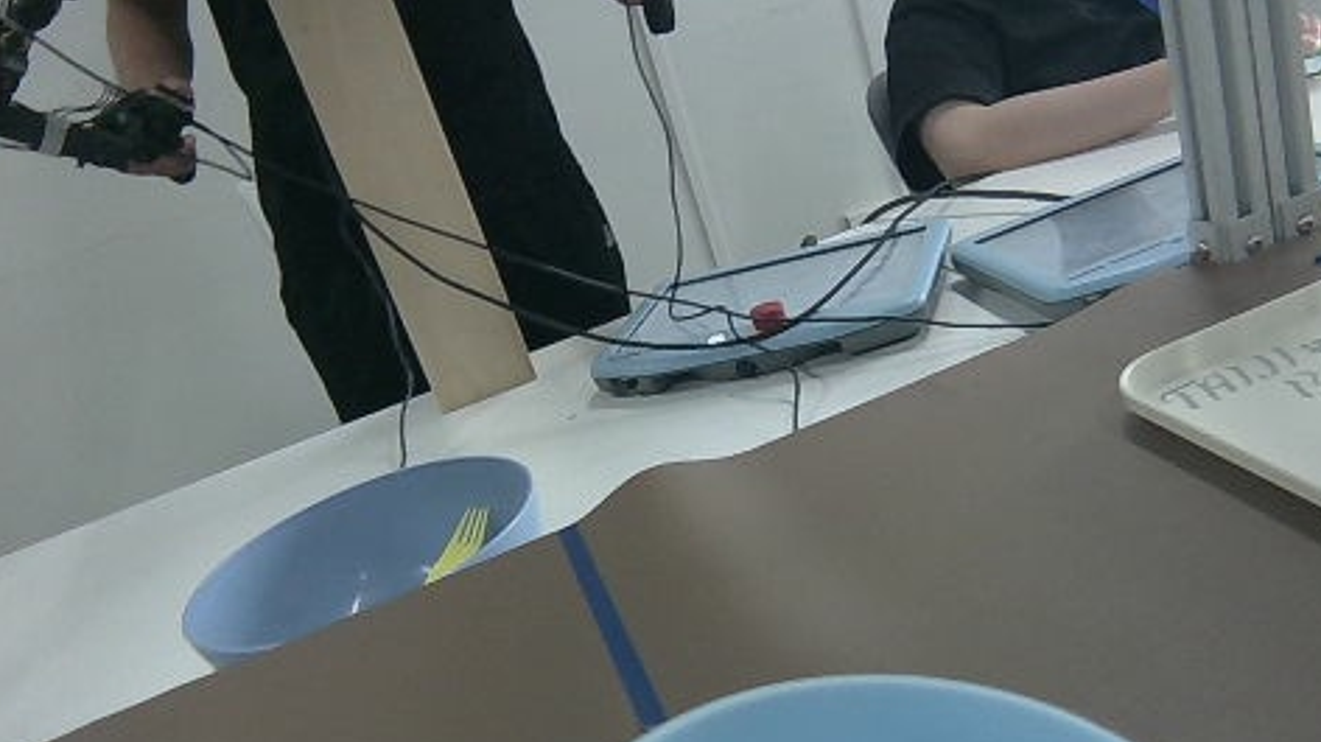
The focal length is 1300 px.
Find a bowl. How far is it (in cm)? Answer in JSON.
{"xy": [359, 550], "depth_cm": 78.2}
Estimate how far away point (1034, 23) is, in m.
1.514
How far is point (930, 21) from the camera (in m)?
1.525
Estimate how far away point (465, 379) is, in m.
1.193
